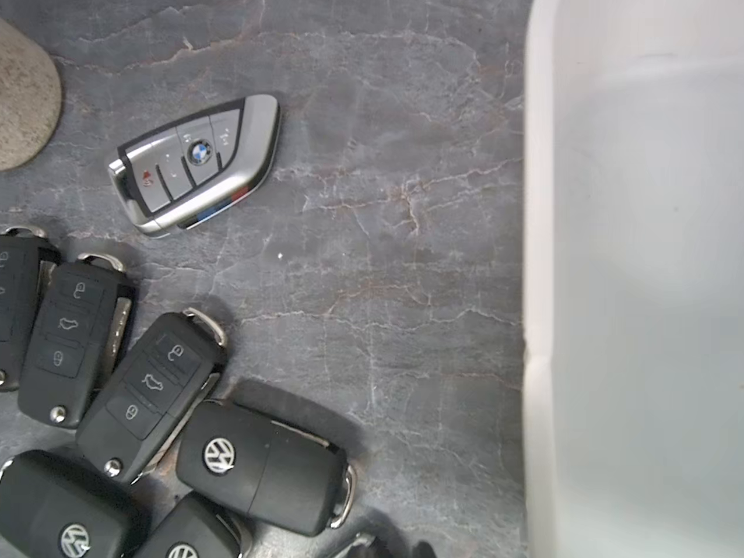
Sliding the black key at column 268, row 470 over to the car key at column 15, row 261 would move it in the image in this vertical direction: up.
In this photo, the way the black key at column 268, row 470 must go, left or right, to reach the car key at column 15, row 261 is left.
